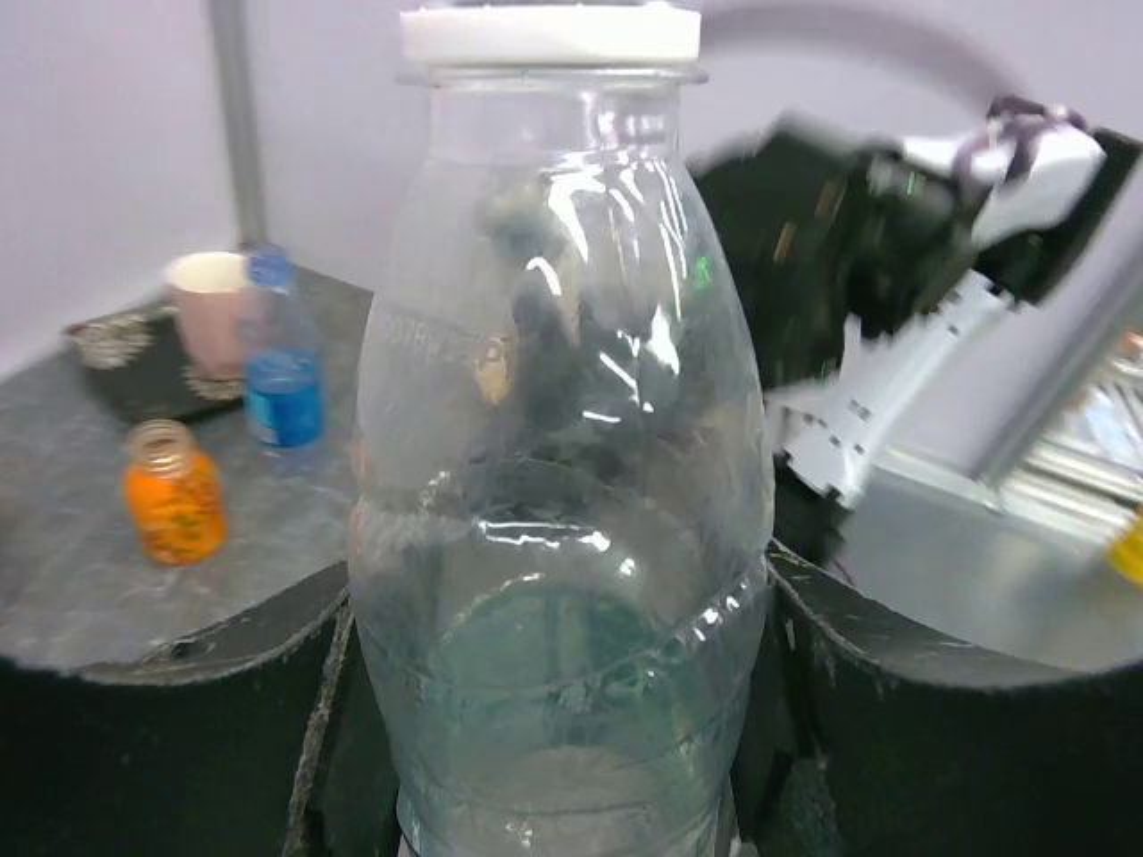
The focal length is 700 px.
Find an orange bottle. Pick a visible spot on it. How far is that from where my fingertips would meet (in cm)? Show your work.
Where the fingertips would meet: pixel (574, 518), depth ≈ 14.9 cm
Orange bottle: pixel (172, 499), depth ≈ 51.6 cm
Ahead = object depth - fingertip depth = 51.6 - 14.9 = 36.7 cm
Right of the fingertips ≈ -30.4 cm
Down from the fingertips ≈ 3.2 cm
Distance = √(ahead² + right² + down²) = √(36.7² + (-30.4)² + 3.2²) = 47.8 cm
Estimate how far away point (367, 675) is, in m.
0.092
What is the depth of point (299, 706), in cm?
7.2
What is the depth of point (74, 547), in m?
0.553
